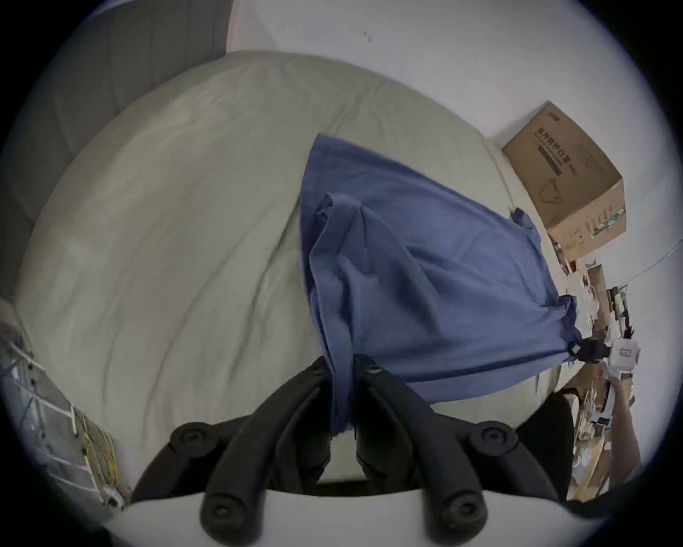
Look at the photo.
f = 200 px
- depth of the spot at [416, 166]
In cm, please.
= 29
- What's the range from the camera to the spot at [219, 184]? In cm, please.
= 17
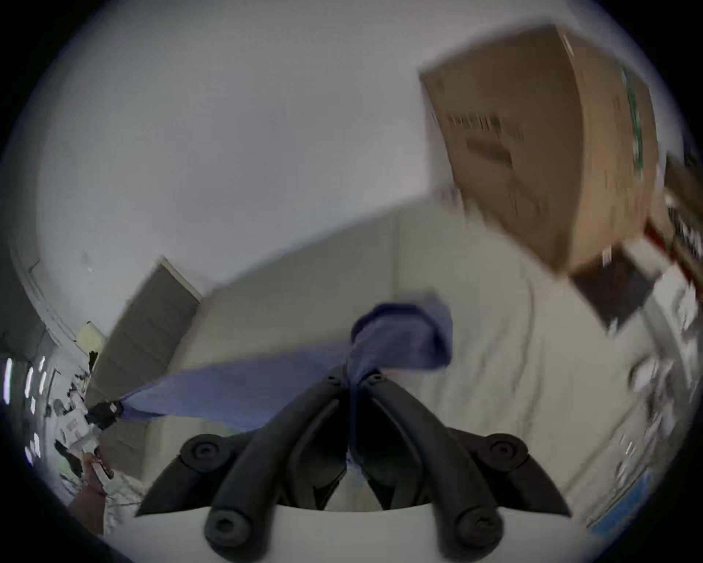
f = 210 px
- depth of the spot at [415, 206]
In cm, please.
= 68
- What's the range from the camera to the spot at [283, 152]? In cm, please.
= 65
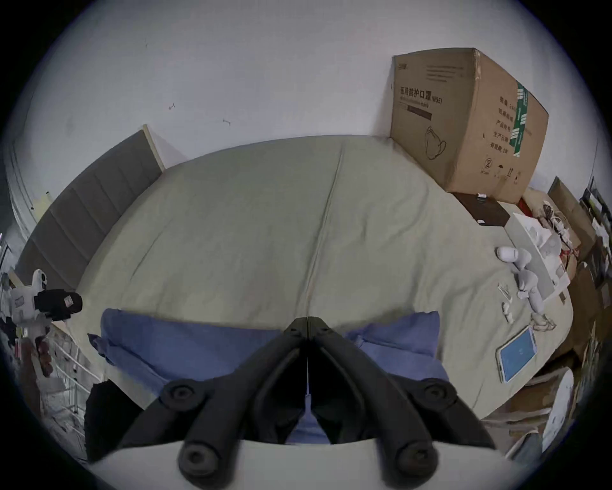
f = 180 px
- depth of the spot at [355, 308]
In cm, please.
= 27
- What's the range from the camera to the spot at [252, 124]? In cm, please.
= 85
